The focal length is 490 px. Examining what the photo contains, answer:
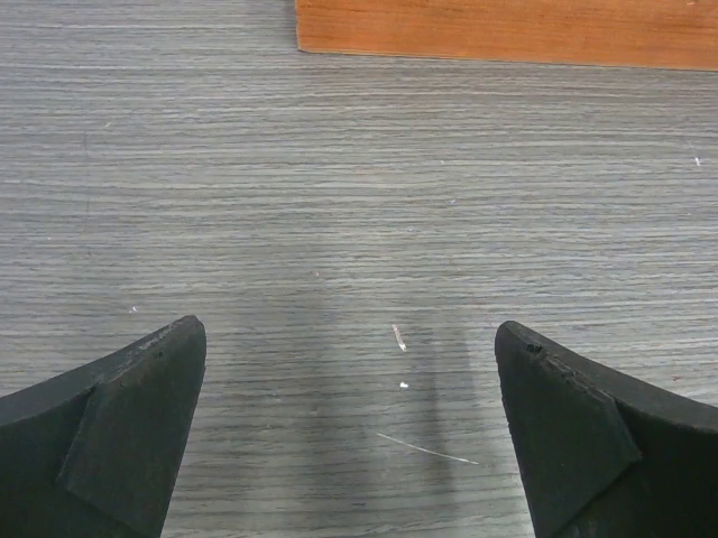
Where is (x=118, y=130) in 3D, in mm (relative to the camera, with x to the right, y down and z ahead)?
(-104, -60, 209)

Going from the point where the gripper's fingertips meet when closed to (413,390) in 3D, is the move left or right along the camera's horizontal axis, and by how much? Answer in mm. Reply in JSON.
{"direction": "right", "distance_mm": 23}

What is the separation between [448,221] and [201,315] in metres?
0.105

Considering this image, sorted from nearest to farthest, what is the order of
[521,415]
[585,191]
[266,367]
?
[521,415] < [266,367] < [585,191]

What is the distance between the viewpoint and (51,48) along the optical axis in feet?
0.730

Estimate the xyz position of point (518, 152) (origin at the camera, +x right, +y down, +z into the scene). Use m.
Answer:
(0.071, -0.052, 0.216)

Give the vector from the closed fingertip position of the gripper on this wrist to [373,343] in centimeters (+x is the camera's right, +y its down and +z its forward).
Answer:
(0.8, 0.9, 3.3)

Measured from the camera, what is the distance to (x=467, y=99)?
22.4 centimetres

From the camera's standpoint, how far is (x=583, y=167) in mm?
215

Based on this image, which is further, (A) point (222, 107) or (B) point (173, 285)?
(A) point (222, 107)

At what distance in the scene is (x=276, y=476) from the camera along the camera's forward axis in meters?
0.165

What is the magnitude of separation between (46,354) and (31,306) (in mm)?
20

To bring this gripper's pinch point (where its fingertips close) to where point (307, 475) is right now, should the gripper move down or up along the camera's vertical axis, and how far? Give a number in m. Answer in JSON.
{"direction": "down", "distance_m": 0.052}

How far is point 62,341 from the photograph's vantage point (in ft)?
0.580

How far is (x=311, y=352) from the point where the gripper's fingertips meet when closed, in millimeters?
36

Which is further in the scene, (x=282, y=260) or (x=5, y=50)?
(x=5, y=50)

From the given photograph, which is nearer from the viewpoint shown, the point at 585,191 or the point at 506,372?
the point at 506,372

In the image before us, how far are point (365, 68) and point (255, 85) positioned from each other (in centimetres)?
5.2

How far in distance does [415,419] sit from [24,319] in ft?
0.491

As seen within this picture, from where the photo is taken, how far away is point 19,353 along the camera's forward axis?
0.572 feet

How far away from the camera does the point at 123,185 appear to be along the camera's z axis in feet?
0.657

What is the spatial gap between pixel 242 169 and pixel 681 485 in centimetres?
18.3

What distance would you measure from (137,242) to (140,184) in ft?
0.087

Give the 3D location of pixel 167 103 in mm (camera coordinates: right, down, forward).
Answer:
(-85, -74, 215)

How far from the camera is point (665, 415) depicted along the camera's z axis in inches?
2.96

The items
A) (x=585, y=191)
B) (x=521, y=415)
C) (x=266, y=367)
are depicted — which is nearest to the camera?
(x=521, y=415)

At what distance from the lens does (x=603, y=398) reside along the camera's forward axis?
0.283 feet
